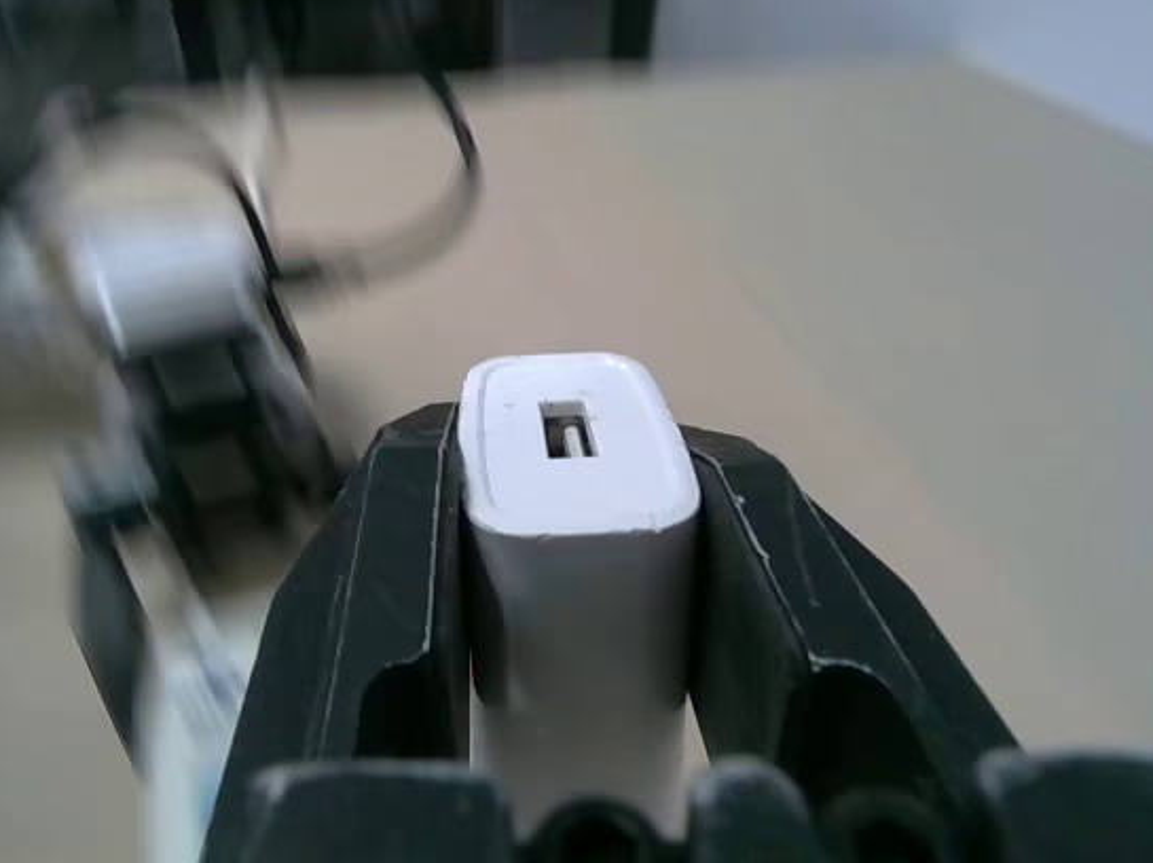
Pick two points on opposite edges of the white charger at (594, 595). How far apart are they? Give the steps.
Physical size ≈ 2.0 cm
Endpoints: (474, 601), (689, 591)
Apparent size = √((689 - 474)² + (601 - 591)²) = 215 px
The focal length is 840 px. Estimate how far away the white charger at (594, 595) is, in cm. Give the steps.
Depth = focal length × physical size / apparent size = 840 × 2.0 / 215 = 7.8 cm
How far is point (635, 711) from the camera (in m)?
0.081
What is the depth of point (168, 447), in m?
0.262
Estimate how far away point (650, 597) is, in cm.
7.5
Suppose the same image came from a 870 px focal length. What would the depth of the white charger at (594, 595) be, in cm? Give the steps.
Depth = focal length × physical size / apparent size = 870 × 2.0 / 215 = 8.1 cm
